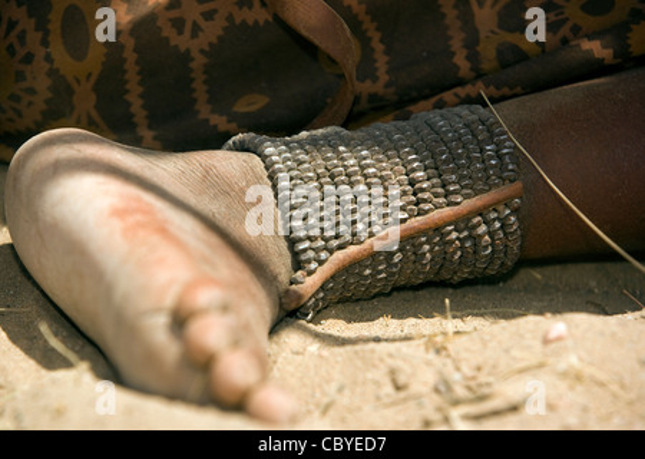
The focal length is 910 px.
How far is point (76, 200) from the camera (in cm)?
37.4
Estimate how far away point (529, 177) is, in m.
0.47
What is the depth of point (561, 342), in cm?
36.3
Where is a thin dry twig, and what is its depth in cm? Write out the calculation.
Pixel: (59, 344)
Edge pixels: (39, 324), (78, 365)
Apparent size = √((78 - 39)² + (365 - 324)²) = 57 px
True size ≈ 2.4 cm
Distance = focal length × true size / apparent size = 910 × 2.4 / 57 = 38.3 cm
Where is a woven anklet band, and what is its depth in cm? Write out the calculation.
Pixel: (393, 204)
Edge pixels: (281, 218), (519, 187)
Apparent size = √((519 - 281)² + (218 - 187)²) = 240 px
True size ≈ 12.1 cm
Distance = focal length × true size / apparent size = 910 × 12.1 / 240 = 45.9 cm
